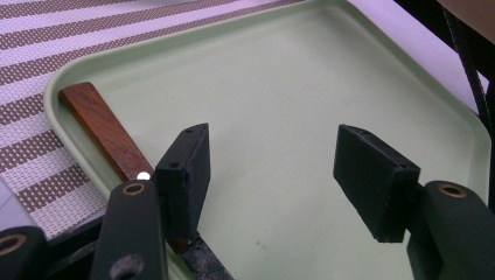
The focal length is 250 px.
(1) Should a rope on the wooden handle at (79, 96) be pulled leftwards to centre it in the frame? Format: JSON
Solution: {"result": "no"}
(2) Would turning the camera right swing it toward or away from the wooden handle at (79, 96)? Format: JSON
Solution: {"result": "away from"}
